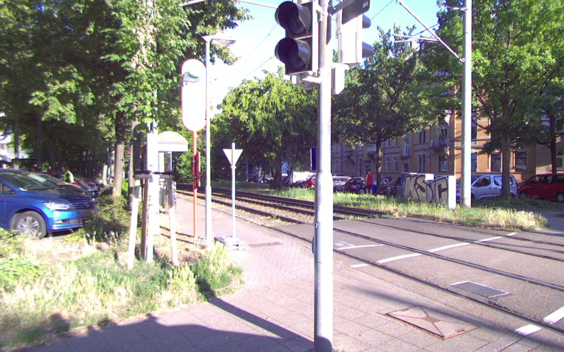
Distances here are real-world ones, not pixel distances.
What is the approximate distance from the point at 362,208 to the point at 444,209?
401 centimetres

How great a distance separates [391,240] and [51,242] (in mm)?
6906

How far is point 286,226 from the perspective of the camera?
455 inches

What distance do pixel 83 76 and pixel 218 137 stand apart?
44898 mm

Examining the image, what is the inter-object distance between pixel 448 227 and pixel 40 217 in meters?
9.94

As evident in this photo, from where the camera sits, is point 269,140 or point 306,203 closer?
point 306,203

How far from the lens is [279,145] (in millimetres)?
30979

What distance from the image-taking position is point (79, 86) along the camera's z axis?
14.9m

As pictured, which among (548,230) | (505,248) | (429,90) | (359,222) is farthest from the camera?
(429,90)

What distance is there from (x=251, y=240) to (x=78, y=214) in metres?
4.15

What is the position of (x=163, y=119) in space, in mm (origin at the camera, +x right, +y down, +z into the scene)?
(-1757, -810, 6164)

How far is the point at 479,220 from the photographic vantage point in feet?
37.0

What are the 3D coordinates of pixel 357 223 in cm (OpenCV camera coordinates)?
(224, 134, 1176)

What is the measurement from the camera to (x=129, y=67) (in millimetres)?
5543

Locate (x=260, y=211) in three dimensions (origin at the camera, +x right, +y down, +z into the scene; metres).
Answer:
(-0.88, 1.41, 16.98)

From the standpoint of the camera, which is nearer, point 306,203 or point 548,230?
point 548,230

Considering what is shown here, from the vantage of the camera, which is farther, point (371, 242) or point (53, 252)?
point (371, 242)

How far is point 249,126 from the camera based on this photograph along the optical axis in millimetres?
30801

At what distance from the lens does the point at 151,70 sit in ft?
19.6

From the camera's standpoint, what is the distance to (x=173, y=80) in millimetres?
6368

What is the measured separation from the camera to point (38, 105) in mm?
15870

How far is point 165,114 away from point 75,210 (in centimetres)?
487

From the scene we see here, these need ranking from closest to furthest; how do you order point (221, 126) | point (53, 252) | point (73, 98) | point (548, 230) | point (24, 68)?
point (53, 252)
point (548, 230)
point (24, 68)
point (73, 98)
point (221, 126)
